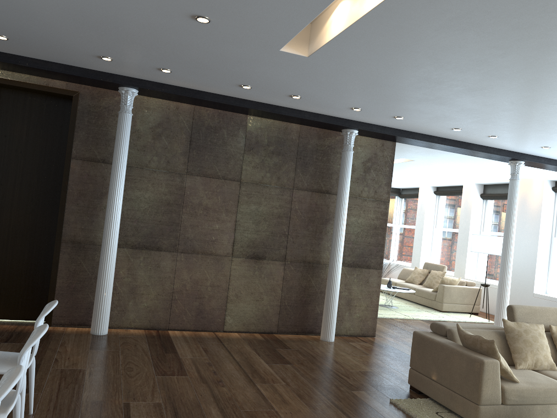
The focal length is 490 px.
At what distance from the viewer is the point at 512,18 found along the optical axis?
123 inches

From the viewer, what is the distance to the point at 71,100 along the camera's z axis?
6.02 meters

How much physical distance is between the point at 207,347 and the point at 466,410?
9.34ft

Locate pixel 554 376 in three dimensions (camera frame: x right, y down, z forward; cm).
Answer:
(258, 157, 456)

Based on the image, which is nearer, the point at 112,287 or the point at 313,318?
the point at 112,287

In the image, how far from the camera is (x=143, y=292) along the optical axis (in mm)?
6099

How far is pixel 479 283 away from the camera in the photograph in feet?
37.2

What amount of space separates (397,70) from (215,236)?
320 cm

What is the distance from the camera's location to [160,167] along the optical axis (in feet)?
20.2

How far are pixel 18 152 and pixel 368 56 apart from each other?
4283 mm

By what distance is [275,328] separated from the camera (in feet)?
21.9

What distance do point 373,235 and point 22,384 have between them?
5315mm

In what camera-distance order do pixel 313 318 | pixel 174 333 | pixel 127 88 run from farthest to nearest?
pixel 313 318
pixel 174 333
pixel 127 88

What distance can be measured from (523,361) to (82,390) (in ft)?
13.1

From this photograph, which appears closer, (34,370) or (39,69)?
(34,370)

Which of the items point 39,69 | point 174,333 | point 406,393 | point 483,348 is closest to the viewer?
point 483,348

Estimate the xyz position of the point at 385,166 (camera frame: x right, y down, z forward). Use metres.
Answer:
(1.58, -0.62, 7.20)

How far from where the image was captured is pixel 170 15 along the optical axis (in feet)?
12.1

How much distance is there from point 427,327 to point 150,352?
515cm

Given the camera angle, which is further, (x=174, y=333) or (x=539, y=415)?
(x=174, y=333)

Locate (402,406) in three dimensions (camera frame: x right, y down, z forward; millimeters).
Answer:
(1111, 1763, 4360)

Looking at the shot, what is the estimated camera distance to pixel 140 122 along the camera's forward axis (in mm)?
6063

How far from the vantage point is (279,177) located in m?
6.66
